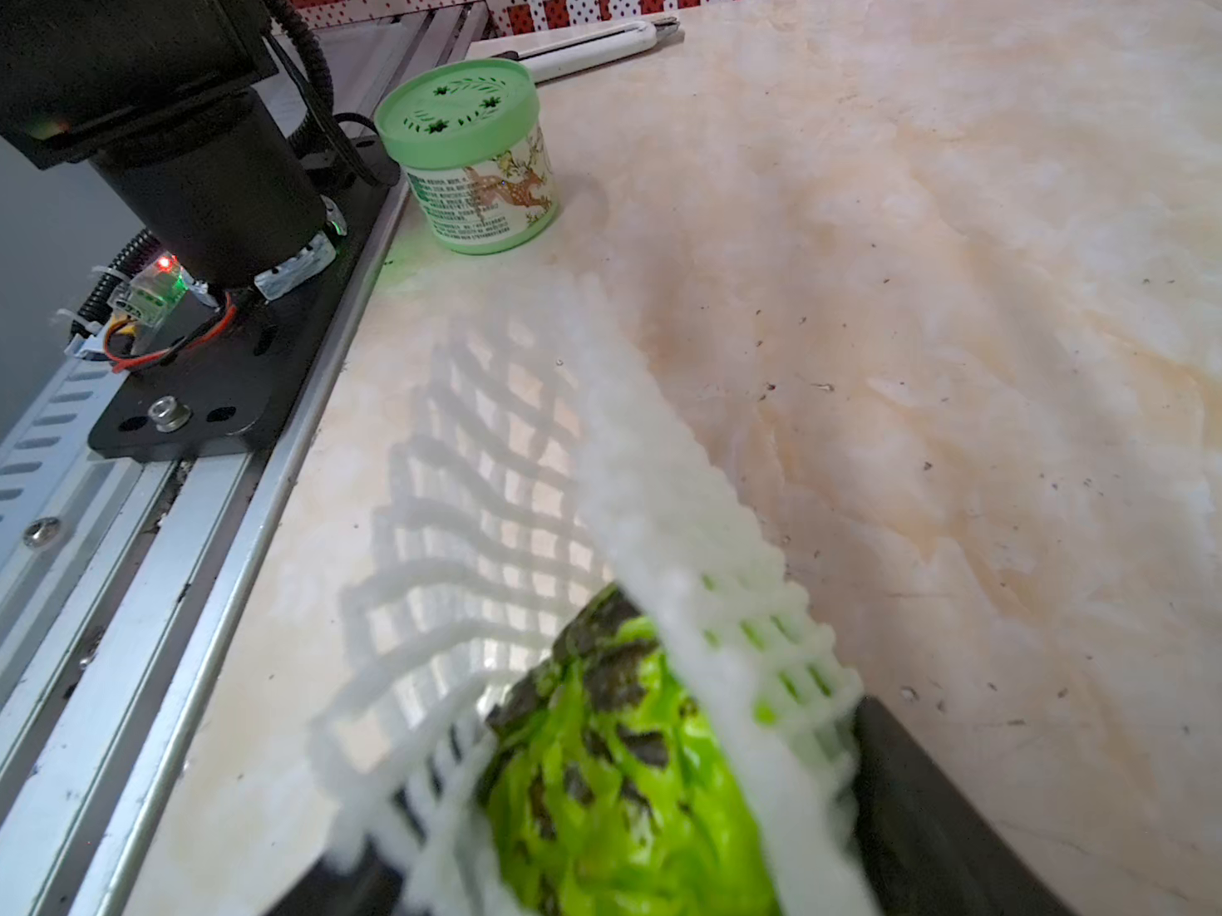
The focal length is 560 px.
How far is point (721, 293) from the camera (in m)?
0.22
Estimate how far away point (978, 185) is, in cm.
24.3
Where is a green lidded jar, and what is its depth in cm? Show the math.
Pixel: (467, 167)
Opposite edges: (435, 69), (528, 240)
Span in the image = √((528 - 435)² + (240 - 69)²) = 195 px
Real span ≈ 8.4 cm
Distance = focal length × real span / span in the image = 560 × 8.4 / 195 = 24.1 cm
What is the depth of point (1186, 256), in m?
0.20
